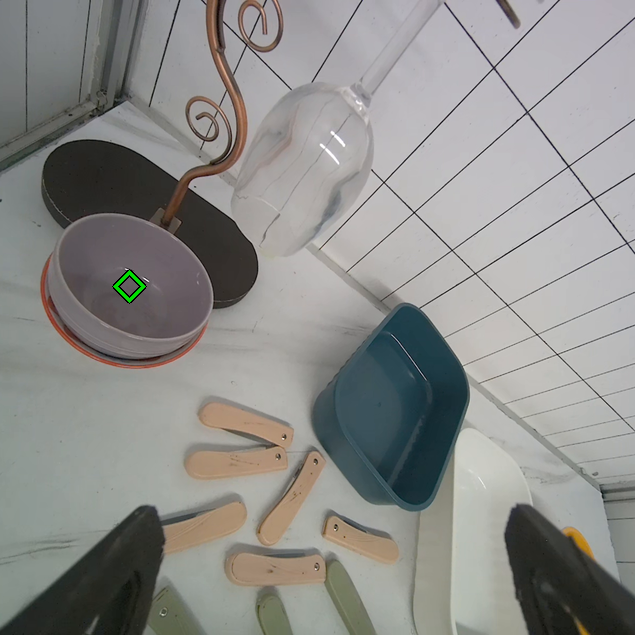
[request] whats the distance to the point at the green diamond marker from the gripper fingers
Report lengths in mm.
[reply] 282 mm
